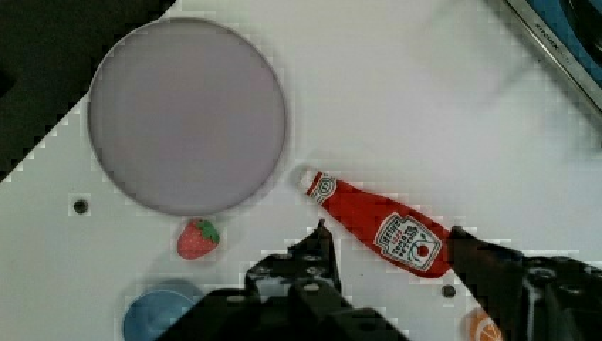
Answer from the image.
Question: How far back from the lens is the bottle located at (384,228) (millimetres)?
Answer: 523 millimetres.

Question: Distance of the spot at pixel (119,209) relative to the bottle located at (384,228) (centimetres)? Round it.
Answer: 33 centimetres.

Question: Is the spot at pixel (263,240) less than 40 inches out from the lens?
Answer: Yes.

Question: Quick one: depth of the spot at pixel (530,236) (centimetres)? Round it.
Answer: 56 centimetres.

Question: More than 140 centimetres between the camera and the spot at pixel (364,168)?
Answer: No.

